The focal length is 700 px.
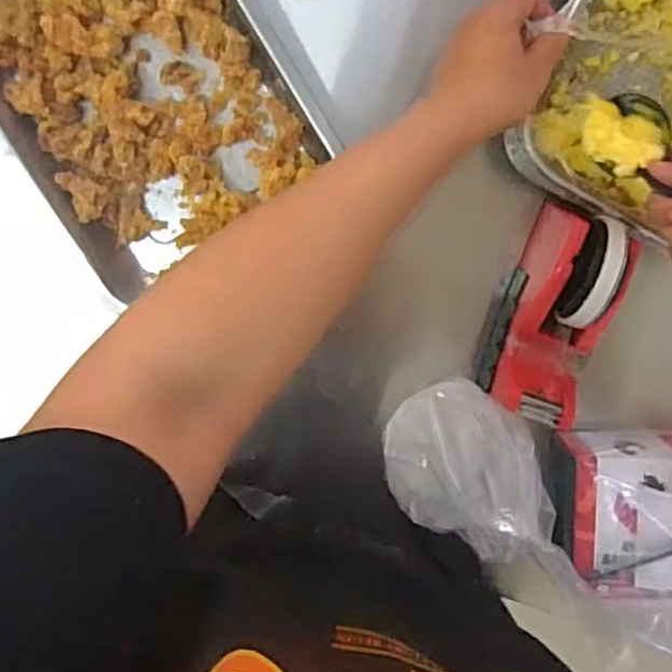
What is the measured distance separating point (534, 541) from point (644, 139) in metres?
0.27

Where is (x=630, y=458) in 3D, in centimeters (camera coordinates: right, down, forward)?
(22.2, 8.9, 53.6)

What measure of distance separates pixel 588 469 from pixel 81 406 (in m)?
0.40

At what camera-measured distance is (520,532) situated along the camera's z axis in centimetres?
38.6

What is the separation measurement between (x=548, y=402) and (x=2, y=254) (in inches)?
19.09

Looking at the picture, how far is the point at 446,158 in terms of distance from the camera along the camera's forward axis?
379 mm

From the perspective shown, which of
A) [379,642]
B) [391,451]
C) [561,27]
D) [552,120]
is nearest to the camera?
[379,642]

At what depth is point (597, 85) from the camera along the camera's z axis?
515 mm

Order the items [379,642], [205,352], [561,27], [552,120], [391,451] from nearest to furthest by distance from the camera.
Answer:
[205,352] < [379,642] < [561,27] < [552,120] < [391,451]

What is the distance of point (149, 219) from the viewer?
1.775 ft

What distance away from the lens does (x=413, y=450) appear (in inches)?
21.02

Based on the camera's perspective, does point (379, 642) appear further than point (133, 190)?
No

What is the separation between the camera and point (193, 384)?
283 mm

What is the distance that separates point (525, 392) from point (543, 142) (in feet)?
0.59

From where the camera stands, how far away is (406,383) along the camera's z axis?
0.63m

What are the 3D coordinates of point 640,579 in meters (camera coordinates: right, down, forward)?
(0.226, 0.176, 0.541)

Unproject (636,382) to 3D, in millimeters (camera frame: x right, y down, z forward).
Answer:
(317, 45, 739)

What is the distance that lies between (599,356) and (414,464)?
335mm

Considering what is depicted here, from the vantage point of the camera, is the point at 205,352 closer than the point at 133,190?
Yes

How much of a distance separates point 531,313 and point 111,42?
1.226 feet

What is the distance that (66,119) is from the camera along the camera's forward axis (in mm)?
519

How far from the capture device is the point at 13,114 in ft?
1.66
